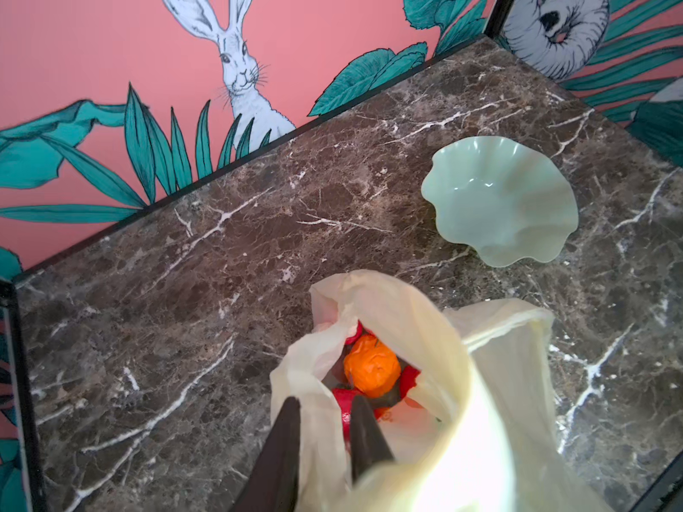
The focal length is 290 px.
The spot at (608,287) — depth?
18.4 in
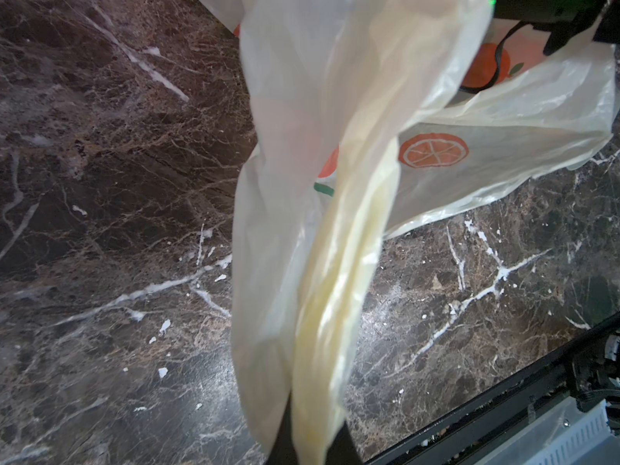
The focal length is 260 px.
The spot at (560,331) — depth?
13.5 in
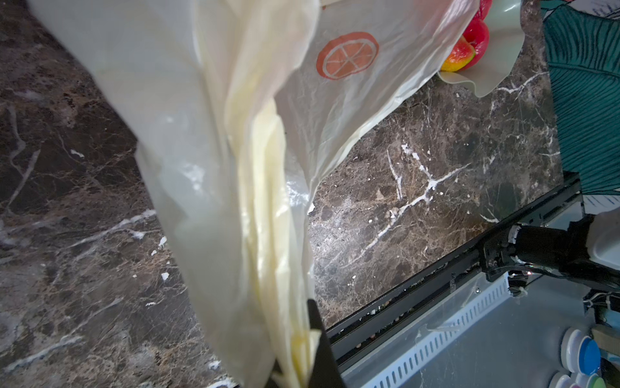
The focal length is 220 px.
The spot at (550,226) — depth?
17.9 in
